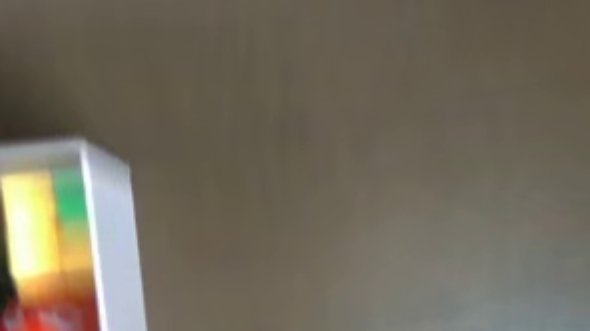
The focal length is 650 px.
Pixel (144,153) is 0.0 inches above the table.
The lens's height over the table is 15.0 inches.
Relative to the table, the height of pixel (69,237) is 2.1 inches.
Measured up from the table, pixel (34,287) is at 2.1 inches.
